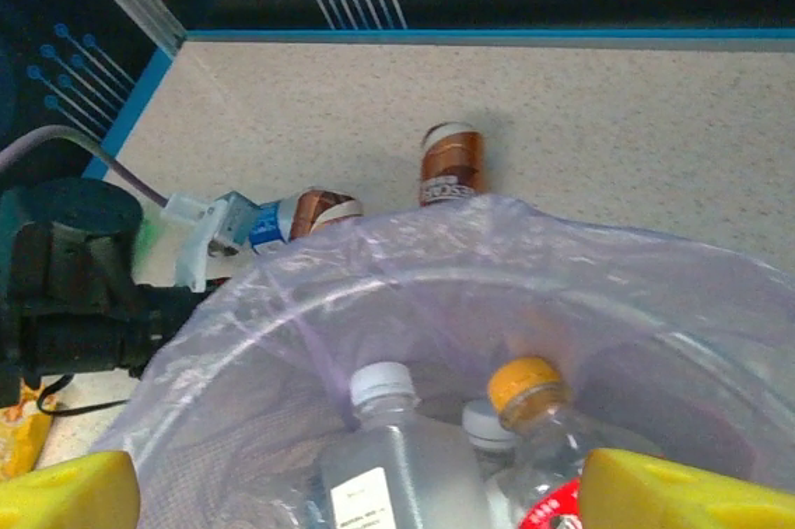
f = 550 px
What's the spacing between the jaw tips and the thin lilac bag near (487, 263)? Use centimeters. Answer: About 11.0 cm.
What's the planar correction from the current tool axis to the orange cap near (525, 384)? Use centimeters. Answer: Right: 7.1 cm / down: 6.9 cm.
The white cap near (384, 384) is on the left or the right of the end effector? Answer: Right.
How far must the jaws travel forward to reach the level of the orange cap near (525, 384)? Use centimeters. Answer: About 11.6 cm.
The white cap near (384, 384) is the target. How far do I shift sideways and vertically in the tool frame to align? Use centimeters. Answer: Right: 1.4 cm / down: 8.1 cm.
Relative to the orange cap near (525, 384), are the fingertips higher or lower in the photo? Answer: Lower.
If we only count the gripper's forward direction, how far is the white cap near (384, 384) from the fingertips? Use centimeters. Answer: About 13.2 cm.
